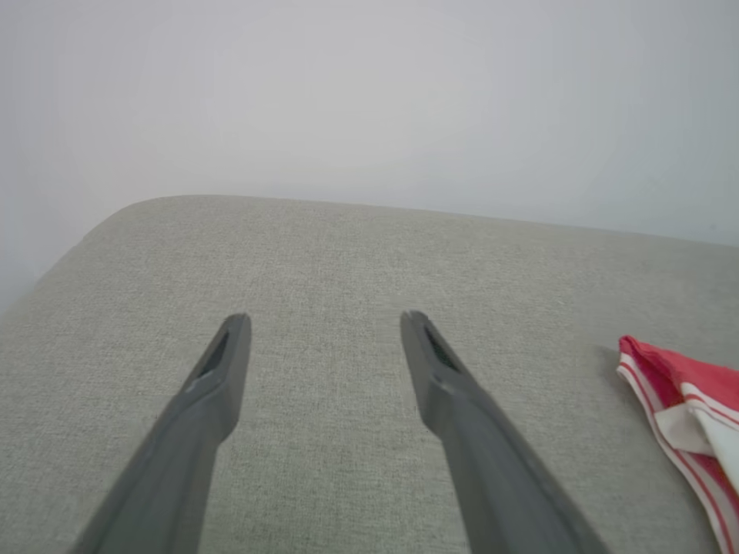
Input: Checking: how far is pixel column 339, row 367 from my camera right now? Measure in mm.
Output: Approx. 235 millimeters.
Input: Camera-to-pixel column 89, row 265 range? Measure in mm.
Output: Approx. 295 millimeters.
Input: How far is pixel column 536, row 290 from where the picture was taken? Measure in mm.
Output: Approx. 312 millimeters.
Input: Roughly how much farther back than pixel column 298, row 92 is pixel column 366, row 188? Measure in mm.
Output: Approx. 83 millimeters.
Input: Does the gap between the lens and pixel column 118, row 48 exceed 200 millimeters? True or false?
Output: True.
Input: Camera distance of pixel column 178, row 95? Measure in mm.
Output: Approx. 438 millimeters.
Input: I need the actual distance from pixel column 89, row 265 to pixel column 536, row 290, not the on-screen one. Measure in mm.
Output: Approx. 370 millimeters.
